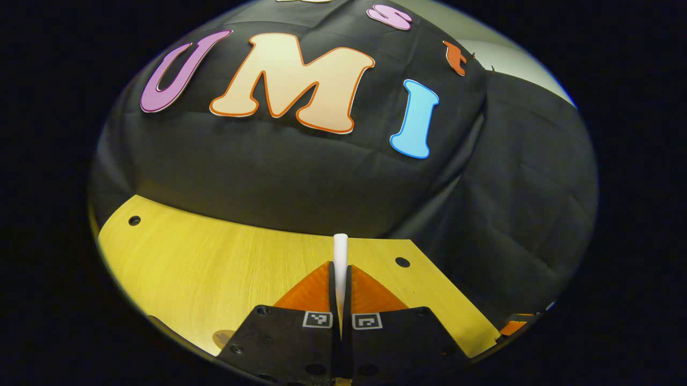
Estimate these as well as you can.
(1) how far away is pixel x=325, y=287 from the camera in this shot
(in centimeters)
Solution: 10
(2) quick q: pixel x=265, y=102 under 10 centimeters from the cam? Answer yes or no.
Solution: No
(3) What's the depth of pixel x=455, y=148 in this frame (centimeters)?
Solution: 55
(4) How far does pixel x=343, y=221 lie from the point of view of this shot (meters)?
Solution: 0.54
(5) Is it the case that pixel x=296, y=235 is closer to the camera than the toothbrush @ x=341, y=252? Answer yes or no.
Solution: No
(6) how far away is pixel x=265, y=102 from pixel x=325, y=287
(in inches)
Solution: 16
